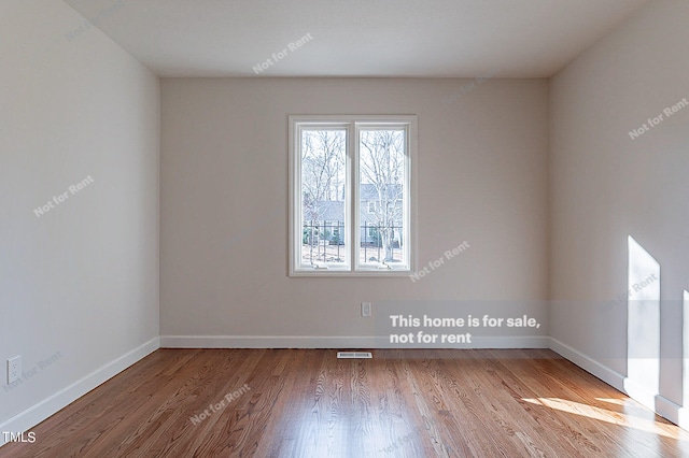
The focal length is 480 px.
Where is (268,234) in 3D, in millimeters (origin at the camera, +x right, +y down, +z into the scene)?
(-714, 56, 4547)

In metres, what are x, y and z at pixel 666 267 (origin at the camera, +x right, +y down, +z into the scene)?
(1.93, 0.23, 2.90)

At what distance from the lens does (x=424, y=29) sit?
347cm

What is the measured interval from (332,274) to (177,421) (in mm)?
2051

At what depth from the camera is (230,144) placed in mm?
4539

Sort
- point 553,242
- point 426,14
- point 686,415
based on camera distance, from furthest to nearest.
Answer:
1. point 553,242
2. point 426,14
3. point 686,415

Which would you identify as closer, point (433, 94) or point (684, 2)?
point (684, 2)

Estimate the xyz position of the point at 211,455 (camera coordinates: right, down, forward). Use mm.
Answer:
(-658, 1122, 2393)

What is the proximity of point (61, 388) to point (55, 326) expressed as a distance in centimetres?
41

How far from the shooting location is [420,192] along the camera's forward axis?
14.9ft

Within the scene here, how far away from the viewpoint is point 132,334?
4.04m

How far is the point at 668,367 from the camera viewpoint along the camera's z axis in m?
2.88

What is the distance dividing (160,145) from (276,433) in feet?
9.88

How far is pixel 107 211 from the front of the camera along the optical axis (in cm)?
361

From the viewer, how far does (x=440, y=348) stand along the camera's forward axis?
180 inches

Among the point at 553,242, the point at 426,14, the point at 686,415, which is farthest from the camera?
the point at 553,242

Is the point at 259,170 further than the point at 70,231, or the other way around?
the point at 259,170

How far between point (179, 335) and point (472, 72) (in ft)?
12.0

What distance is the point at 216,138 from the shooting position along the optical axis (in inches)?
179

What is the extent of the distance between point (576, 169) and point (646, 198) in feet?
3.19

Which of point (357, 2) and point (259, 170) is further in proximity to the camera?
point (259, 170)

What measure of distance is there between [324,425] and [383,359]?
1.48 meters

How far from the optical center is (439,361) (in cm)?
412
